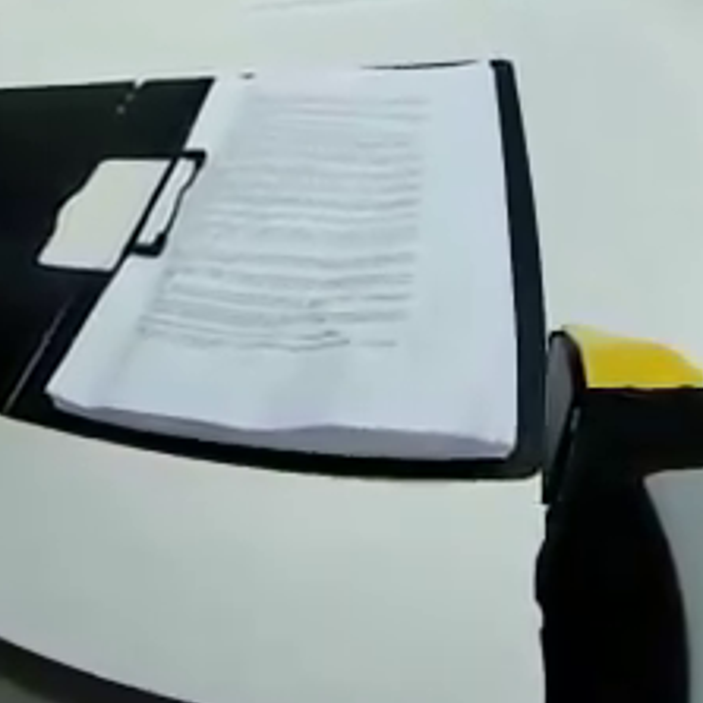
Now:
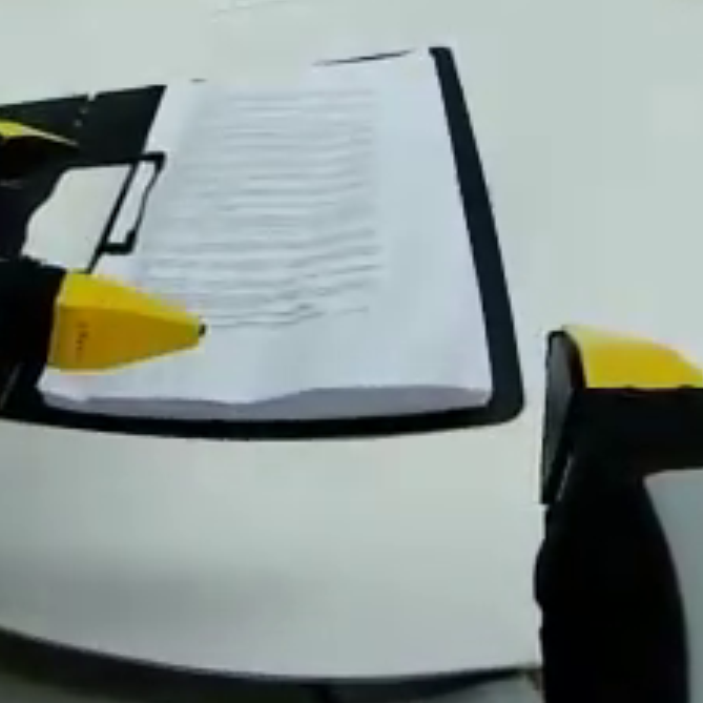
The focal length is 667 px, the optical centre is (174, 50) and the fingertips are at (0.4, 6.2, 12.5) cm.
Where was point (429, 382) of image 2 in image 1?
[451, 430]
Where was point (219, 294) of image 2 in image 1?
[243, 310]
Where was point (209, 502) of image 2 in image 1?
[216, 530]
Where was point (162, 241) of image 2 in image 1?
[191, 246]
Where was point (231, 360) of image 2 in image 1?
[248, 383]
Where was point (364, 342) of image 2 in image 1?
[388, 377]
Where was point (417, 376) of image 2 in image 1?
[440, 421]
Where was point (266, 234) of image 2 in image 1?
[298, 249]
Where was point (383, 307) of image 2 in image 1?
[411, 341]
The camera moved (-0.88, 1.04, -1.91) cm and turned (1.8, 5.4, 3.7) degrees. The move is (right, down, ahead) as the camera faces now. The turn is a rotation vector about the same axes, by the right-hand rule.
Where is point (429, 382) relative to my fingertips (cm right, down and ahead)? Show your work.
Match in image 1: (451, 430)
Lens distortion: too large to triangulate
Depth ≈ 24.3 cm
Right of the camera ≈ 10.8 cm
Down from the camera ≈ 14.1 cm
From the fingertips = (right, down, depth) - fingertips = (10.8, 14.1, 24.3) - (0.4, 6.2, 12.5) = (10.4, 7.9, 11.8) cm
Between the fingers? no
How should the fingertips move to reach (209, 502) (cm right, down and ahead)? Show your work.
Match in image 1: (216, 530)
Lens distortion: too large to triangulate
Depth ≈ 23.4 cm
Right of the camera ≈ 1.5 cm
Down from the camera ≈ 19.1 cm
From the fingertips = (right, down, depth) - fingertips = (1.5, 19.1, 23.4) - (0.4, 6.2, 12.5) = (1.1, 12.9, 10.9) cm
Between the fingers? no
